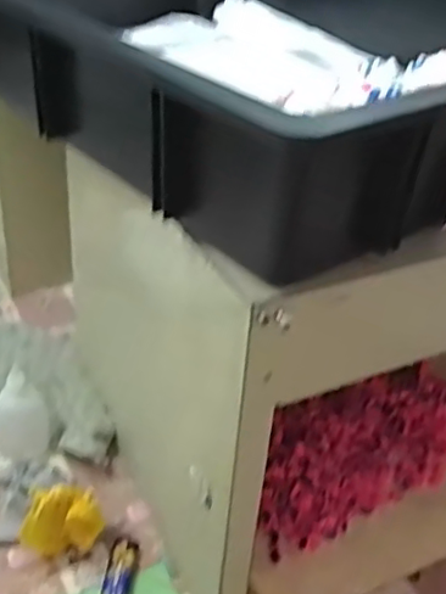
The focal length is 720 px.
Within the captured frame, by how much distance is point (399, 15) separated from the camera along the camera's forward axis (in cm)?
78.8

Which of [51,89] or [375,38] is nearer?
[51,89]

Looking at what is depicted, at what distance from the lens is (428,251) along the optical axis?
0.40 metres

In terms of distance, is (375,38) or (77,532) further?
(375,38)

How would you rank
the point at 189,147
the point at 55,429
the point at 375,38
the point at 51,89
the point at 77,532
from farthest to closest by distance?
the point at 375,38
the point at 55,429
the point at 77,532
the point at 51,89
the point at 189,147

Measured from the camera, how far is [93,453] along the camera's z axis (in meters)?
0.59

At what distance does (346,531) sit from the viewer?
22.34 inches

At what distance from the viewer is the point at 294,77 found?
62.6cm

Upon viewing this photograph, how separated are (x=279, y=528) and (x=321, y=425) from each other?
10.8 centimetres

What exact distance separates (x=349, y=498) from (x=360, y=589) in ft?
0.23

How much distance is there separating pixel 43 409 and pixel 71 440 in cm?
3.8

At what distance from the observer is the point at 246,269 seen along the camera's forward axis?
35.5 centimetres

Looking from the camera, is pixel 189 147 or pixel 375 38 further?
pixel 375 38

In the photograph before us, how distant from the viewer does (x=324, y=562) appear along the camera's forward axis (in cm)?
54.6

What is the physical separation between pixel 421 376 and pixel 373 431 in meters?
0.08

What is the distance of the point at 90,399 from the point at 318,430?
0.659ft

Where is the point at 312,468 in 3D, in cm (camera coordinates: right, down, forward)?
(7.2, 13.8, 59.0)

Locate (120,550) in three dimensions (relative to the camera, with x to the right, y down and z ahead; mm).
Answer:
(-77, 189, 540)

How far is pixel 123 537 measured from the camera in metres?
0.55

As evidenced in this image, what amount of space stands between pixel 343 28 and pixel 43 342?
1.541 feet

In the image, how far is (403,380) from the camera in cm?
69.4

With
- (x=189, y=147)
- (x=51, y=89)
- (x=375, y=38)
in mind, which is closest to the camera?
(x=189, y=147)

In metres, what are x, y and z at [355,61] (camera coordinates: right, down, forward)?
(0.105, -0.188, 0.575)
